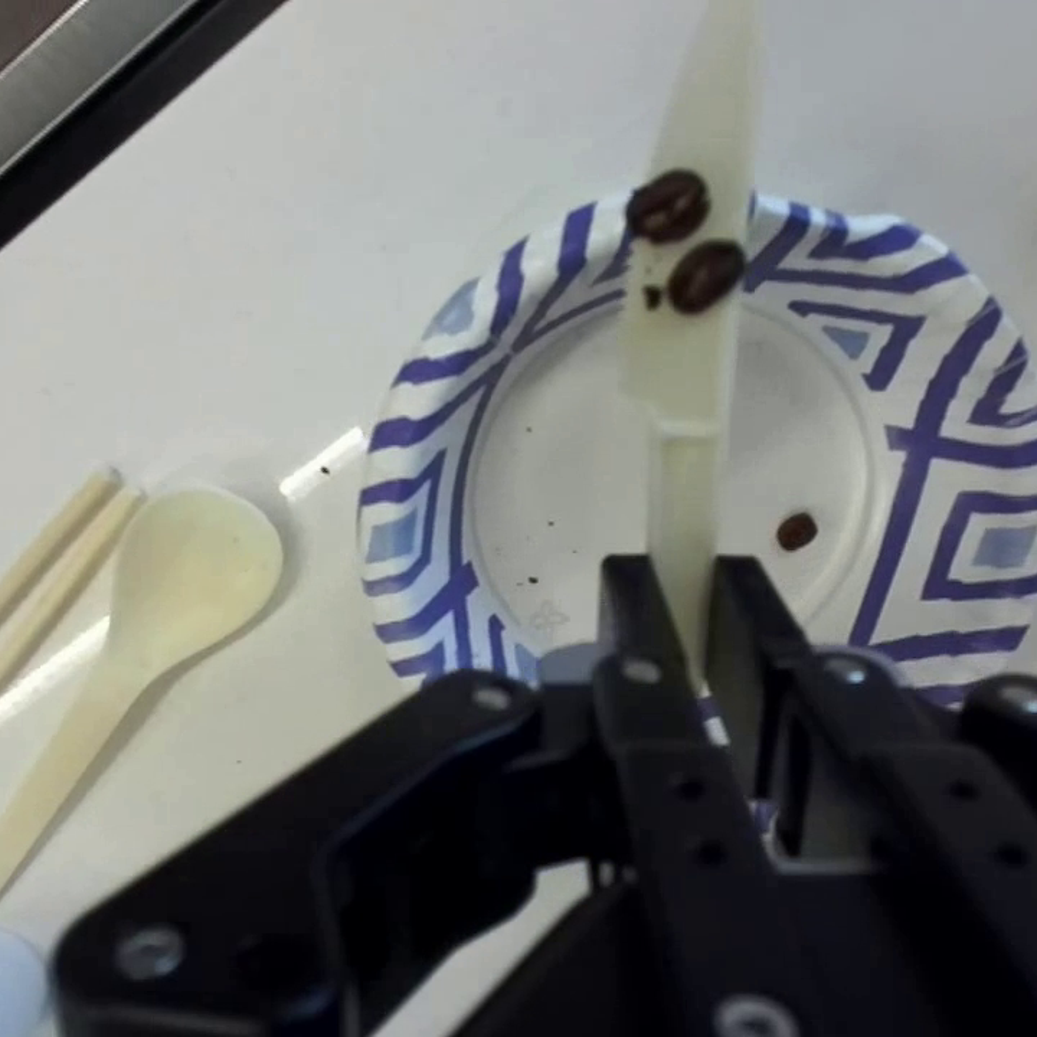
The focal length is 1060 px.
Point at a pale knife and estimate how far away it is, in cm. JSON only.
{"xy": [679, 360], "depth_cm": 16.0}
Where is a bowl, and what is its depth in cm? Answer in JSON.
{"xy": [421, 432], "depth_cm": 21.7}
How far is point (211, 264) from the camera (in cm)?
24.1
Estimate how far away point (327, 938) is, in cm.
8.7
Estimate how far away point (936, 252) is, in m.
0.208
